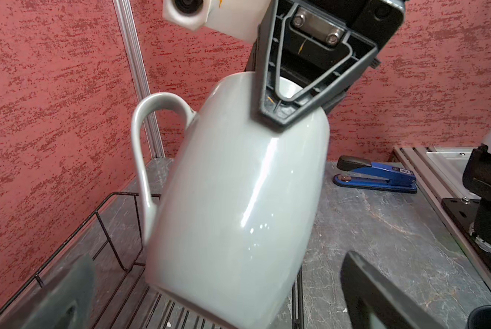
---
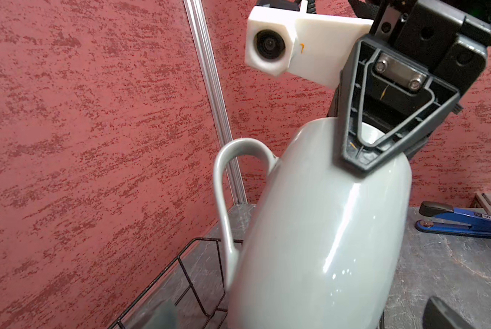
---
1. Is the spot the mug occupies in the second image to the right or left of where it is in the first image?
right
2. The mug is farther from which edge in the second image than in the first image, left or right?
left
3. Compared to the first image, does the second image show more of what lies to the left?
yes
